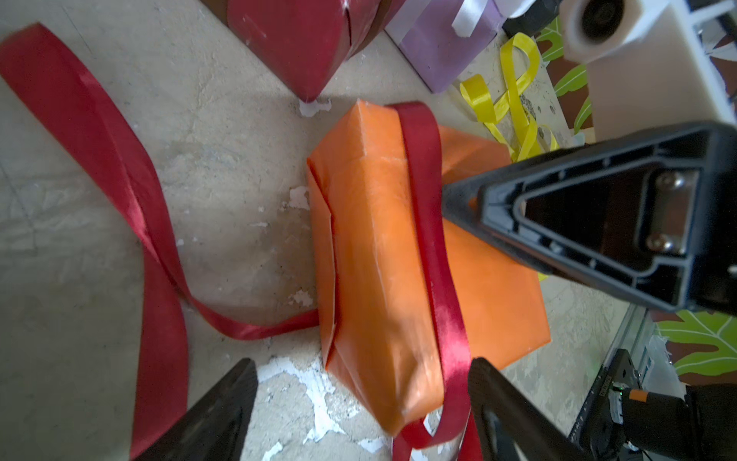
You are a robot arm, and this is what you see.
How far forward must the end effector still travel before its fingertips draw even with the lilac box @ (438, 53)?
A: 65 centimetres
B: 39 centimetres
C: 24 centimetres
C
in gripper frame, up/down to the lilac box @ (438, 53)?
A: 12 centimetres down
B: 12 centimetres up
B
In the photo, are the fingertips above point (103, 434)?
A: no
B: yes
B
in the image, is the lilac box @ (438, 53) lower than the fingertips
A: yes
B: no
B
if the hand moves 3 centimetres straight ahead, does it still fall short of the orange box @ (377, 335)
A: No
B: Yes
A
